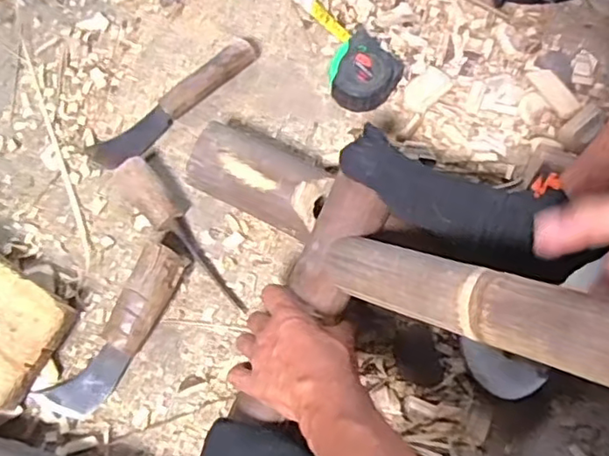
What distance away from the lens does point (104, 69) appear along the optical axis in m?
0.718

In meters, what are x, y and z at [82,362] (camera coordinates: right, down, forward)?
(-0.229, 0.138, 0.621)

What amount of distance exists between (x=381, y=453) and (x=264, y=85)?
467mm

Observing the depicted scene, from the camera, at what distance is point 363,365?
0.621m

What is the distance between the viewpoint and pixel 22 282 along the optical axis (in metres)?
0.597

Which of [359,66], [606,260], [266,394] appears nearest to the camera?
[606,260]

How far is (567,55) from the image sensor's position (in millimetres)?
731

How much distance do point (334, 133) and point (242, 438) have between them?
0.354 meters

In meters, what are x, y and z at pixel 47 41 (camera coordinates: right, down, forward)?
(-0.318, -0.231, 0.723)

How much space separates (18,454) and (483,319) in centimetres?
43.5

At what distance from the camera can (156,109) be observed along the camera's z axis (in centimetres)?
69.0

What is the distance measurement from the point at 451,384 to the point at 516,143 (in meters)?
0.285

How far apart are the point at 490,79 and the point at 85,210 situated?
497 mm

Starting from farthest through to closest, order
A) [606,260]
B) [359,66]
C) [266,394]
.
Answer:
[359,66] → [266,394] → [606,260]

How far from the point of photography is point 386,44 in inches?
28.50

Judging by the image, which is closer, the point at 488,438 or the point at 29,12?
the point at 488,438

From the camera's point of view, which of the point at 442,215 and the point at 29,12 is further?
the point at 29,12

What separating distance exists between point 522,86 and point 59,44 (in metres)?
0.565

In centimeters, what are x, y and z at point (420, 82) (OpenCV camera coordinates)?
(13.9, -17.5, 71.9)

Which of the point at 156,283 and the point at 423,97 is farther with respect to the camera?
the point at 423,97

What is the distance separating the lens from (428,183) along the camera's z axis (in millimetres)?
559

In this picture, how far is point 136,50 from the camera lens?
72.9cm

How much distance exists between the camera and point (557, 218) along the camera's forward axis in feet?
1.307
